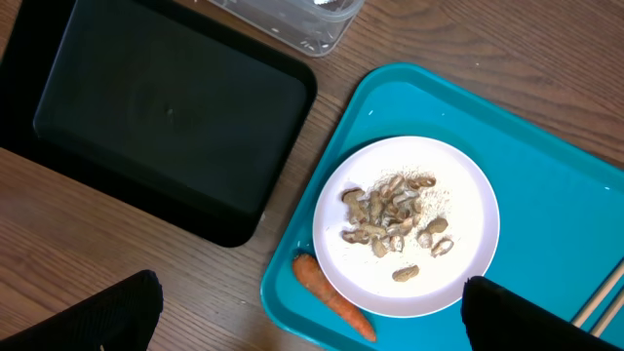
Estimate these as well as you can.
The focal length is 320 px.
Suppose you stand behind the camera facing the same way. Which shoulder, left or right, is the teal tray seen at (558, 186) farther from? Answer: left
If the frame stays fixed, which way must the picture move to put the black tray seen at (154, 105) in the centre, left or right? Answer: right
